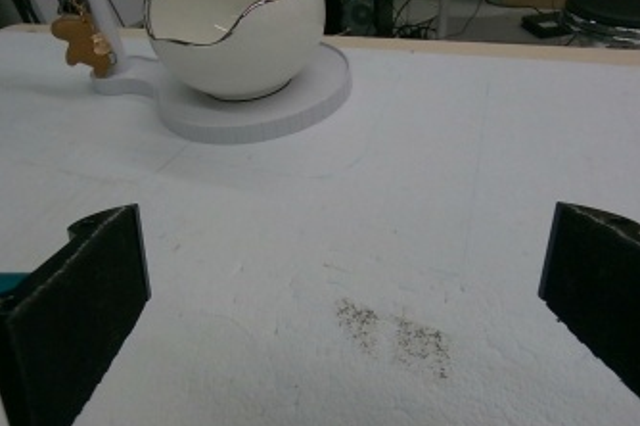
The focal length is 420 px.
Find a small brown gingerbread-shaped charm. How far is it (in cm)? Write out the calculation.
Position in the image: (89, 52)
Opposite edges: (65, 55), (103, 36)
Size in the image = √((103 − 65)² + (55 − 36)²) = 42 px
Physical size ≈ 3.8 cm
Depth = focal length × physical size / size in the image = 420 × 3.8 / 42 = 38.0 cm
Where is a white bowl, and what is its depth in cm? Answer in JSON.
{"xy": [238, 39], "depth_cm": 26.5}
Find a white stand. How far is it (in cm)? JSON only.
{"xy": [213, 121], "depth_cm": 30.7}
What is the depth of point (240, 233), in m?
0.236
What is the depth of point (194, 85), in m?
0.305
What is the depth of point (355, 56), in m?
0.396
